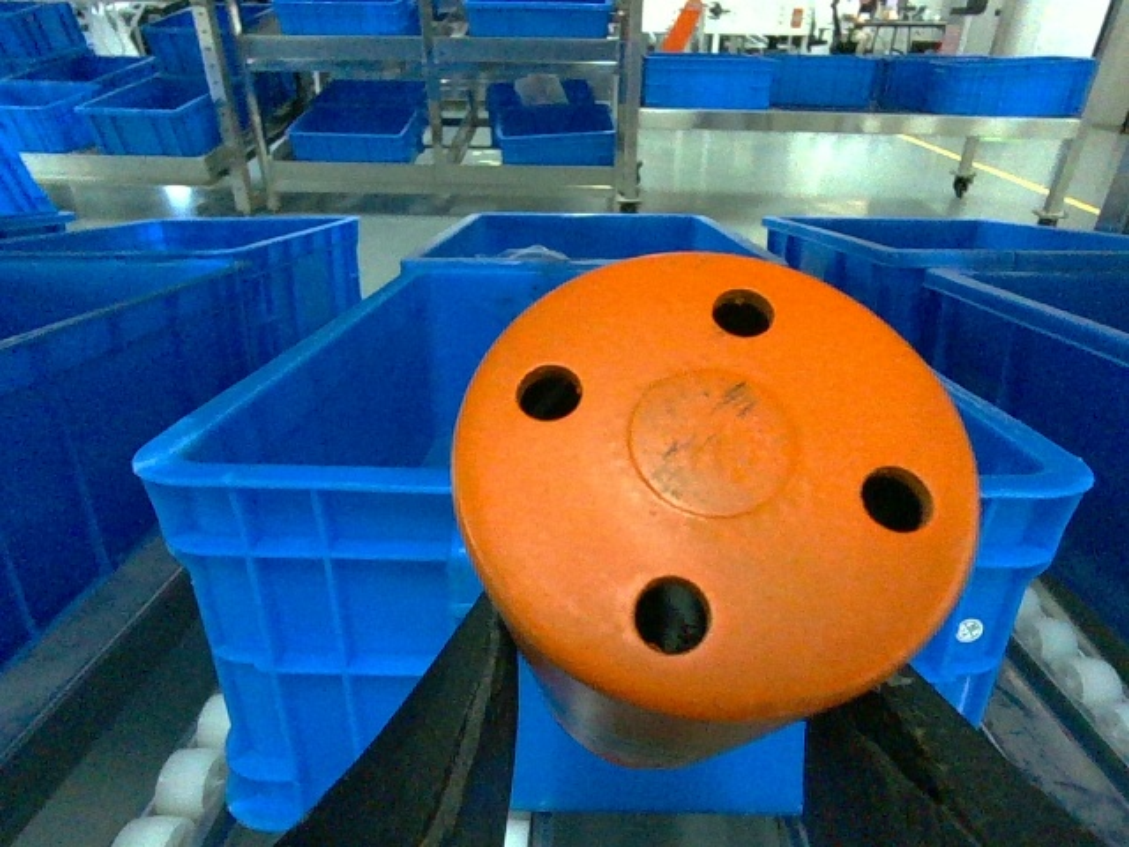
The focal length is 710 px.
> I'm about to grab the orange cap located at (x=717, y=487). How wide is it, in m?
0.046 m.
